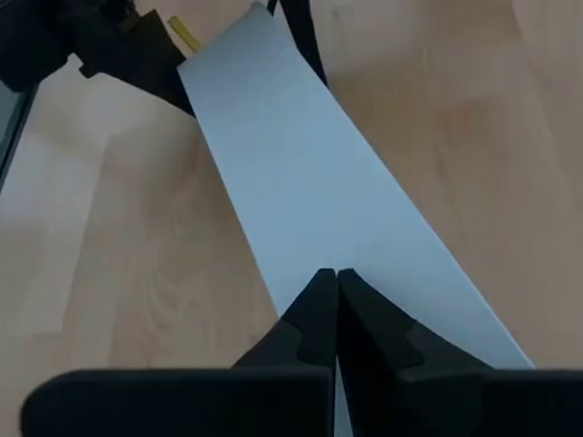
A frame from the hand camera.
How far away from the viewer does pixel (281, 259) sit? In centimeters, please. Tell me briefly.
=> 12.2 centimetres.
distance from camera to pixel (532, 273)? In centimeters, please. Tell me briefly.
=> 13.6 centimetres or so.
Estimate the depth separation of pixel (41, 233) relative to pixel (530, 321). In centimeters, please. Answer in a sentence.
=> Pixel (41, 233) sits 14.6 centimetres further back.
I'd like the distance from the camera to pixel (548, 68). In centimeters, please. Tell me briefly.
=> About 16.2 centimetres.
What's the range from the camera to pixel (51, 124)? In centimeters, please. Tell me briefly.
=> Around 33.0 centimetres.
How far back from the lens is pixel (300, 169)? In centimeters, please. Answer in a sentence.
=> Pixel (300, 169) sits about 13.2 centimetres away.
